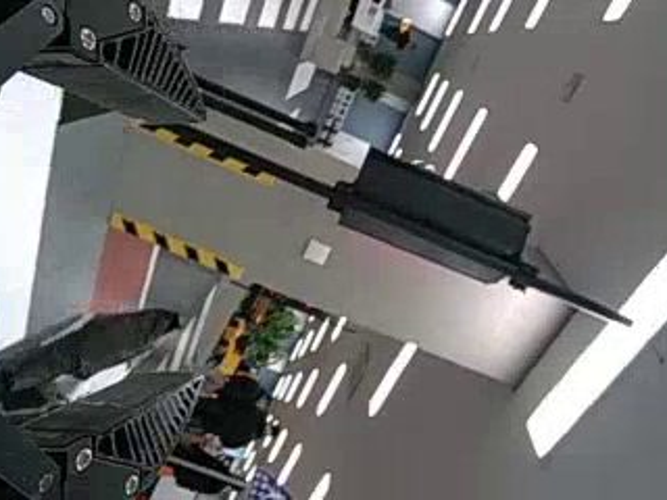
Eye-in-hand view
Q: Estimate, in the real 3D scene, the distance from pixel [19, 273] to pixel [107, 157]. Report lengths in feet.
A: Approximately 6.2 feet.
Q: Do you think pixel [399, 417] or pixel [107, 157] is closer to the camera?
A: Should be pixel [107, 157].
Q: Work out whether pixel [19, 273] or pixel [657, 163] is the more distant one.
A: It's pixel [657, 163].
